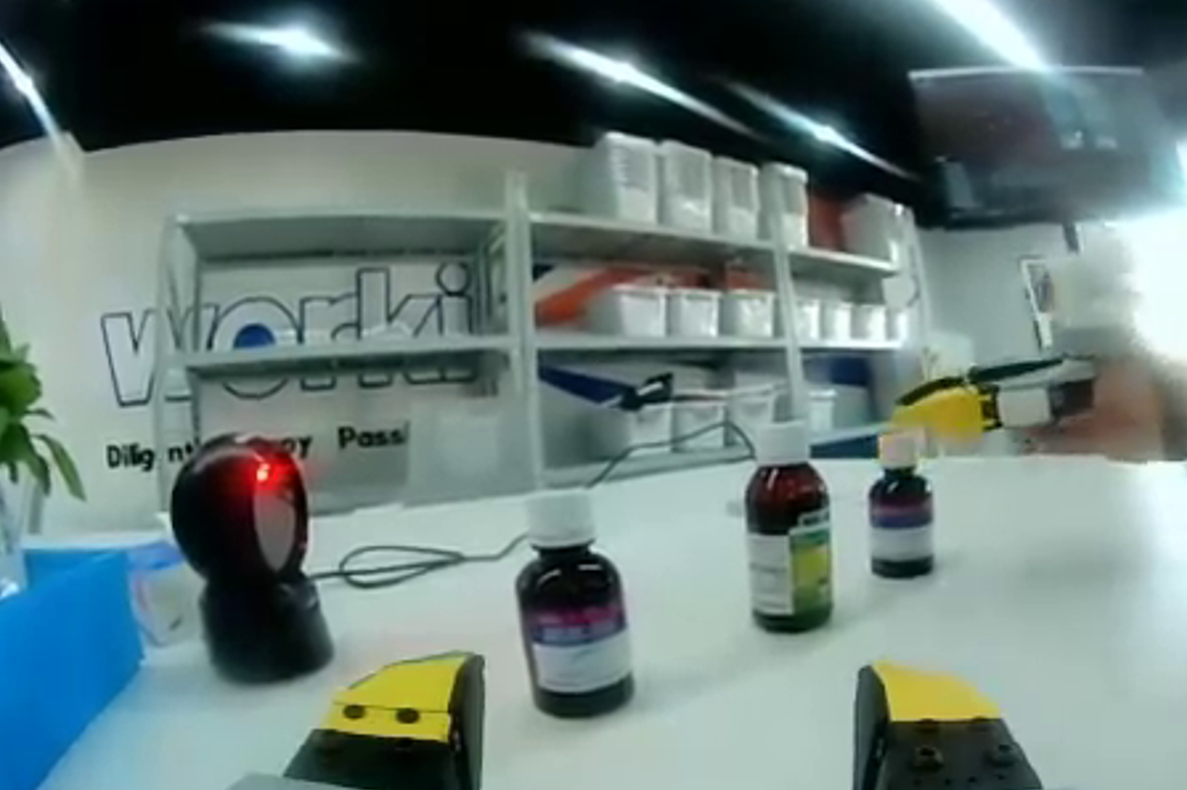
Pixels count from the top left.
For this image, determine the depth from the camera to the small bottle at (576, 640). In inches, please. The small bottle at (576, 640) sits about 8.6 inches away.
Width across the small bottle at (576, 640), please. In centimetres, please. About 4.2 centimetres.
